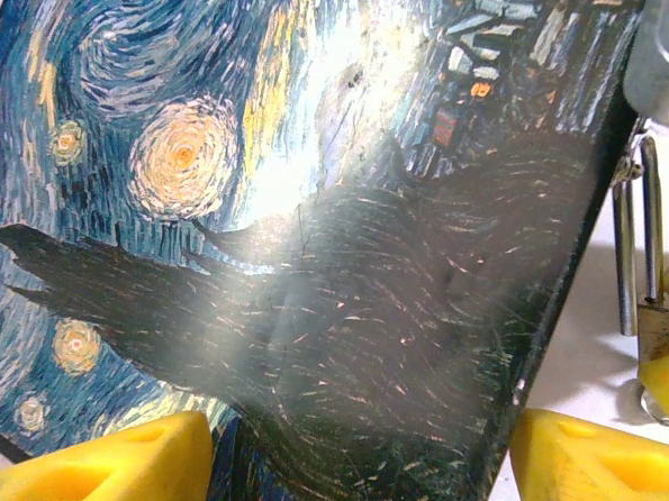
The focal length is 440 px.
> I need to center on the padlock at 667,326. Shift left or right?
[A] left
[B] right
B
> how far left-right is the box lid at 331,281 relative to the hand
0.6 centimetres left
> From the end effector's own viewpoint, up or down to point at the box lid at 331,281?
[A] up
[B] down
A
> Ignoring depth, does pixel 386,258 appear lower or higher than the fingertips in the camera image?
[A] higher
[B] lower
A
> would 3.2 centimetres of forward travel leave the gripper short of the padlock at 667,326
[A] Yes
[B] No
A
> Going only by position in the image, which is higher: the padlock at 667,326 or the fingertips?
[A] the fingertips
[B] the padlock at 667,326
B
